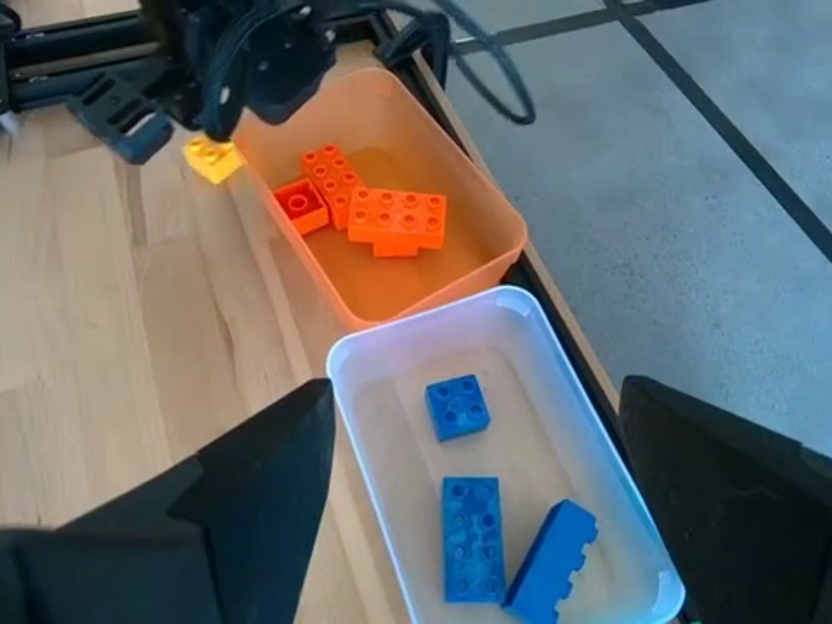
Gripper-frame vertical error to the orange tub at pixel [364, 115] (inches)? 1.8 in up
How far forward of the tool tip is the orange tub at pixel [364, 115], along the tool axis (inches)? 14.6 in
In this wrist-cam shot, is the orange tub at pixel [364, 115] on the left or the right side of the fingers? left
